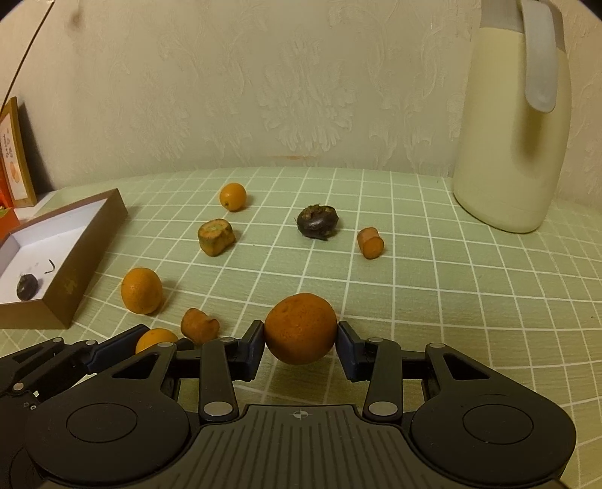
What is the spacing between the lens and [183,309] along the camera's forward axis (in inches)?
8.68

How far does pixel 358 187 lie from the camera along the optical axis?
1.105 feet

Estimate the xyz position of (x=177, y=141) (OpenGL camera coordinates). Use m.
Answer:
(-0.218, 0.208, -0.431)

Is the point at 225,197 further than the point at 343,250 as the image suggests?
Yes

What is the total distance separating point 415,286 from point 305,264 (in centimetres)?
9.6

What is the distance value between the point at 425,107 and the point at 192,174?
363mm

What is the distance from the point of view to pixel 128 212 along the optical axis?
363mm

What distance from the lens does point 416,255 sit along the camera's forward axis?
24.2 centimetres

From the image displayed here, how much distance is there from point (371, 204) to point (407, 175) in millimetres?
94

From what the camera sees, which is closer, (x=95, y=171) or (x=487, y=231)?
(x=487, y=231)

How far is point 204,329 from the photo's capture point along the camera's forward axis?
185 millimetres

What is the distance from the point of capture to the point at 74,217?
343mm

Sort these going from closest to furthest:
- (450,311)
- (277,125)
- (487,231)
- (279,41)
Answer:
(450,311) < (487,231) < (279,41) < (277,125)

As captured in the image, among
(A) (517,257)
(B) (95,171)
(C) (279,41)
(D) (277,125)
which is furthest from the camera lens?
(B) (95,171)

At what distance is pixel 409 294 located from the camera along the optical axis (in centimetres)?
21.1

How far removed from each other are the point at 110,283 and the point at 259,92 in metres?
0.32

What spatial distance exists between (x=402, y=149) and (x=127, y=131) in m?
0.50

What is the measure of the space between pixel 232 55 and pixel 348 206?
10.98 inches

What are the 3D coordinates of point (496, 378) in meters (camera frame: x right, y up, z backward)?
(0.055, -0.034, -0.060)

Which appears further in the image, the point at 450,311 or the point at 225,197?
the point at 225,197

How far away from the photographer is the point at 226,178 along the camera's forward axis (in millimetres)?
388

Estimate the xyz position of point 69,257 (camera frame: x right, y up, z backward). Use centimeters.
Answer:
(-24.6, 0.2, -22.3)

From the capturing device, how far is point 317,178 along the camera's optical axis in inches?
14.18
